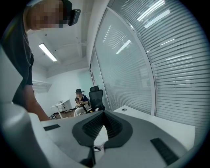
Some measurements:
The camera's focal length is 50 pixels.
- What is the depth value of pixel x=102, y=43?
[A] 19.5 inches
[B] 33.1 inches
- [B]
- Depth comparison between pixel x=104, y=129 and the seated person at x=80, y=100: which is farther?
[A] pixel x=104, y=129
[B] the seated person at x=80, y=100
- [B]
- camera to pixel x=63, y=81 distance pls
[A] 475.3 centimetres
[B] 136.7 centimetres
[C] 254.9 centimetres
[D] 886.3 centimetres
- [C]
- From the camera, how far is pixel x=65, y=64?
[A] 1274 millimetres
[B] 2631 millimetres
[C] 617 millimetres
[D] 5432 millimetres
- [B]
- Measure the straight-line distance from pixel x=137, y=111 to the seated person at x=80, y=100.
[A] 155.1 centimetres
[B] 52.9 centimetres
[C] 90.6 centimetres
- [A]
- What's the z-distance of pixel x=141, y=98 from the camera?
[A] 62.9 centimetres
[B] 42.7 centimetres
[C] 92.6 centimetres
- [B]
